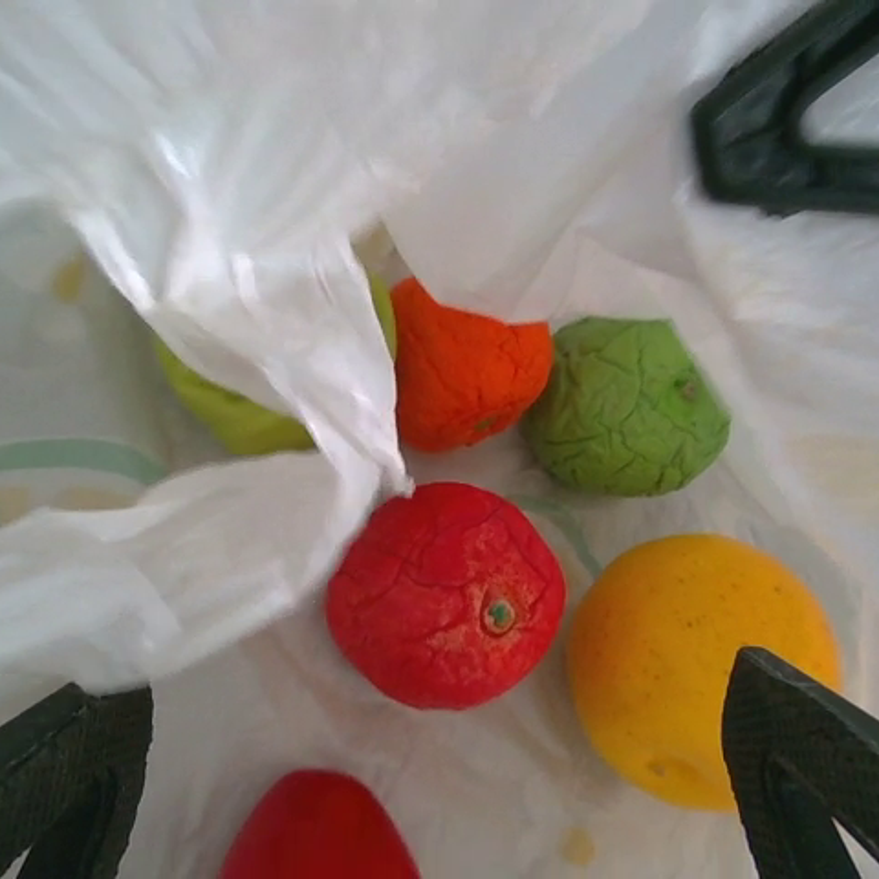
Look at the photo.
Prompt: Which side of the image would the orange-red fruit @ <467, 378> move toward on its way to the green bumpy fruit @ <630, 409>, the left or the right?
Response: Right

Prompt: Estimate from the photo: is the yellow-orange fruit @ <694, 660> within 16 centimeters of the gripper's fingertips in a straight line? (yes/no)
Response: Yes

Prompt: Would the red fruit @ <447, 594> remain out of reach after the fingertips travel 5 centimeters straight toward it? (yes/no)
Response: Yes

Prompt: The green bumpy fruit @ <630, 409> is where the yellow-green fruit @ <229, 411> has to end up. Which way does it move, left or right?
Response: Right

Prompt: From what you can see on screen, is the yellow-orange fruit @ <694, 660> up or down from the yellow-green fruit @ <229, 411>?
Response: Down

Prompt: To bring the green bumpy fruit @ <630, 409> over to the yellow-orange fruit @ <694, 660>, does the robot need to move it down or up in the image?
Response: Down

